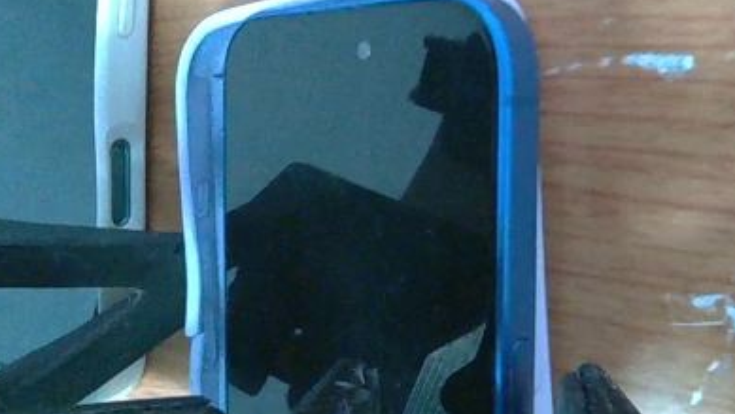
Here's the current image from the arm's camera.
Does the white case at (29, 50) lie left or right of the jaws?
Left, as far as I can tell.
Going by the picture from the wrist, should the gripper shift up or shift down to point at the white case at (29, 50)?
That's a move up.
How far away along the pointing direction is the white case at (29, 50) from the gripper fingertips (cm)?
Roughly 9.0 centimetres.
